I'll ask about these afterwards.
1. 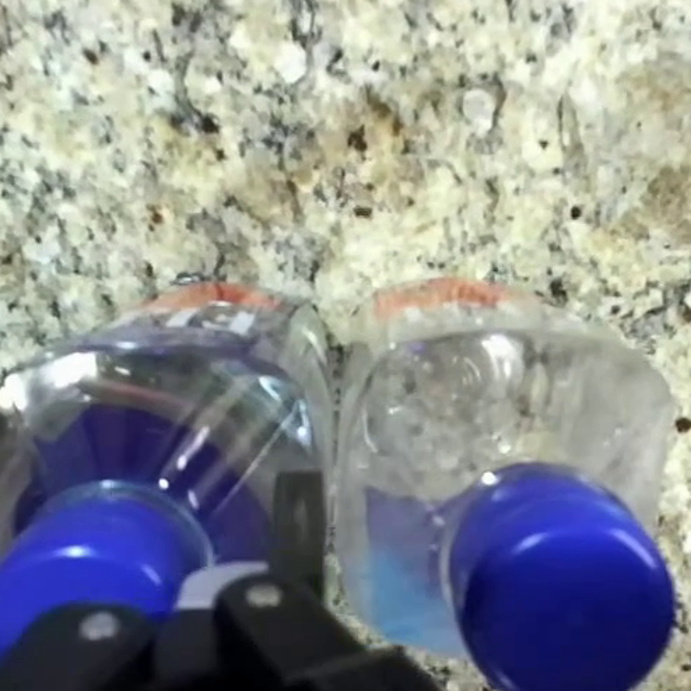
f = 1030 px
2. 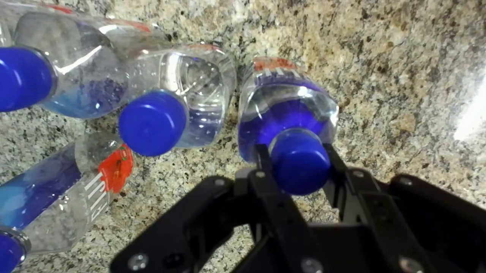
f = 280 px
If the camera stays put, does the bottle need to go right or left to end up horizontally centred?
Right.
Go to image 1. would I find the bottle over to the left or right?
Right.
